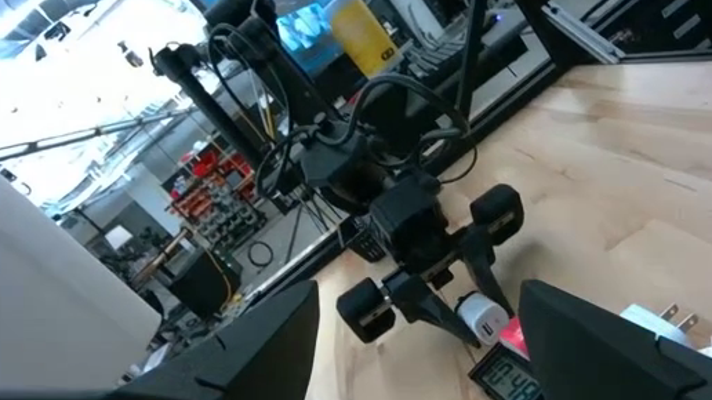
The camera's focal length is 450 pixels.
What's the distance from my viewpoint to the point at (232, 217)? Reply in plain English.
The point at (232, 217) sits 420.3 centimetres from the camera.
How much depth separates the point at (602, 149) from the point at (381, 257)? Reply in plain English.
The front-to-back separation from the point at (602, 149) back to the point at (381, 257) is 17.1 centimetres.
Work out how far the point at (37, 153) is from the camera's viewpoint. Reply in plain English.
The distance from the camera to the point at (37, 153) is 374.4 centimetres.
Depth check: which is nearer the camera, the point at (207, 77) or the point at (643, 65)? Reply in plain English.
Between the point at (207, 77) and the point at (643, 65), the one more in the foreground is the point at (643, 65).
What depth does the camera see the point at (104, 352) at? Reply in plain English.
Along the camera's viewing axis, the point at (104, 352) is 33.5 centimetres out.
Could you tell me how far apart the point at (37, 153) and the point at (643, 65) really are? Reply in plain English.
Taking depth into account, the point at (37, 153) and the point at (643, 65) are 434.4 centimetres apart.
